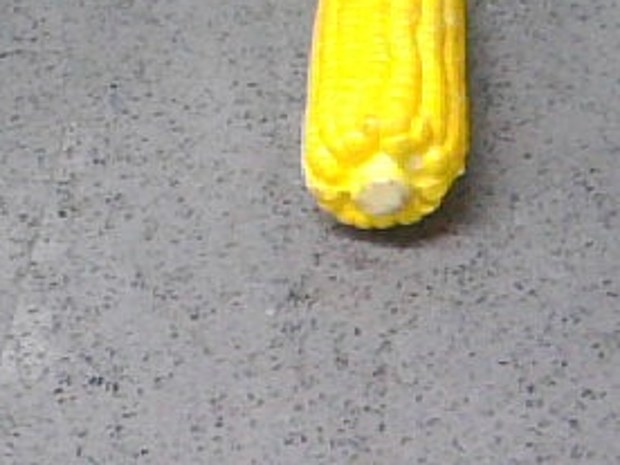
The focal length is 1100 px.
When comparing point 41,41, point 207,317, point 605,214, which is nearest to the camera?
point 207,317

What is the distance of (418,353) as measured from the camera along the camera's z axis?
316 mm

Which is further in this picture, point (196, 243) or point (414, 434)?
point (196, 243)

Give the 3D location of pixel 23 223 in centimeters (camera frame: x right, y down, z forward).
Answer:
(-9.1, -0.3, 35.2)

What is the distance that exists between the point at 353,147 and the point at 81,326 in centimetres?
9.6

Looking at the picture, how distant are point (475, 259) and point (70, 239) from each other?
12.6 centimetres

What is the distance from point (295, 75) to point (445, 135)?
93 mm

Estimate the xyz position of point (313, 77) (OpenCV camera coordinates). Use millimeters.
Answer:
(1, -48, 343)

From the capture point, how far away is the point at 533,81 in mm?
390

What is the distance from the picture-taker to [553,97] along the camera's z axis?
38.4 cm

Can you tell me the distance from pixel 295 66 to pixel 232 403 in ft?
0.466

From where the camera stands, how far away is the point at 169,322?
0.325m

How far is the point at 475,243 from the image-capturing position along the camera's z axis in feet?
1.122

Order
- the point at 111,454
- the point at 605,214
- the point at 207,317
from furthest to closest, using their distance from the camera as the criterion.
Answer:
the point at 605,214 > the point at 207,317 > the point at 111,454

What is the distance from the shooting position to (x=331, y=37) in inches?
13.52

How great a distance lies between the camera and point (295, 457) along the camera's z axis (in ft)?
0.966

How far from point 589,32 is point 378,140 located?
0.434 feet

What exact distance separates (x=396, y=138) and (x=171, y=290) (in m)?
0.083

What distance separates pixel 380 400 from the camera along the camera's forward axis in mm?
306

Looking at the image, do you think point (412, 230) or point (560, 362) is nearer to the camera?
point (560, 362)

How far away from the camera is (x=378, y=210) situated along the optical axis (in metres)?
0.321

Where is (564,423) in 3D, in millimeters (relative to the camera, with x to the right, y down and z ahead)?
(69, 52, 299)

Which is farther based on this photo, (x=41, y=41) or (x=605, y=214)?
(x=41, y=41)
